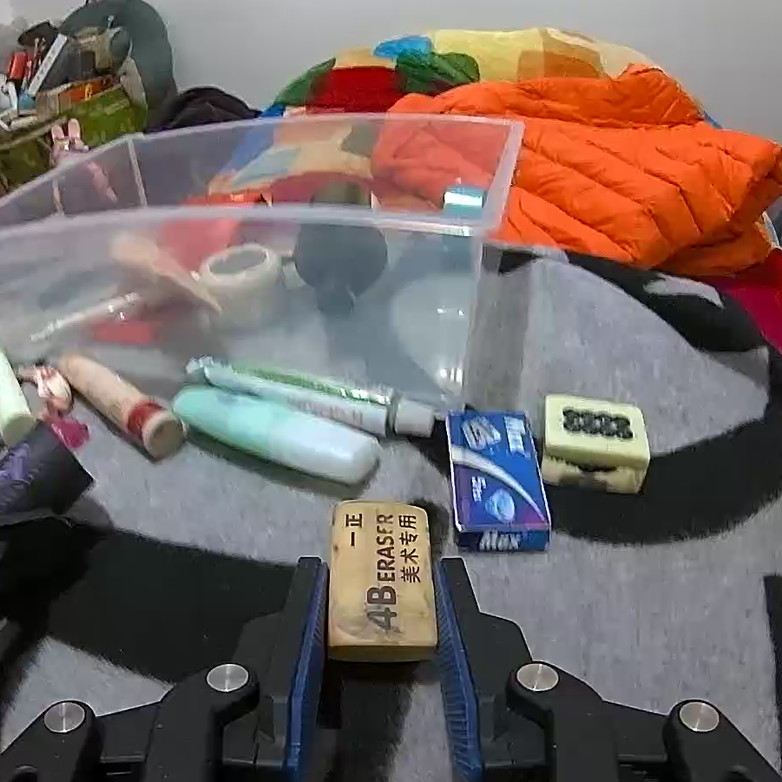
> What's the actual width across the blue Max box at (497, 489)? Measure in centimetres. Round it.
Approximately 3 centimetres.
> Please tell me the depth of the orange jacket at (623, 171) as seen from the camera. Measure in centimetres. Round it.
I'd estimate 41 centimetres.
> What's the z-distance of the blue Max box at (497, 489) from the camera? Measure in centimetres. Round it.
Around 15 centimetres.
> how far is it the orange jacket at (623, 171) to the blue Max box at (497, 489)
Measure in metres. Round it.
Straight line: 0.41 metres.
